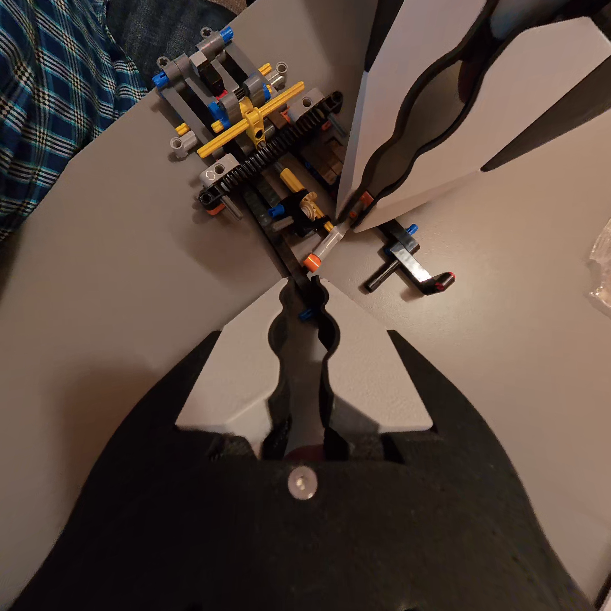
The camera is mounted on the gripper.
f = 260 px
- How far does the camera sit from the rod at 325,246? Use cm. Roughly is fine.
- 15 cm
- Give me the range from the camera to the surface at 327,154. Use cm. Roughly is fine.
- 16 cm
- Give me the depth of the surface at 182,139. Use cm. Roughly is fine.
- 15 cm
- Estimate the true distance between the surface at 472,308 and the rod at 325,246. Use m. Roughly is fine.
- 0.10 m
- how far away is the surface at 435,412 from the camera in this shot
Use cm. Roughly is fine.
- 7 cm
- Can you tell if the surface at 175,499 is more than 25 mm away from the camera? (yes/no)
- Yes
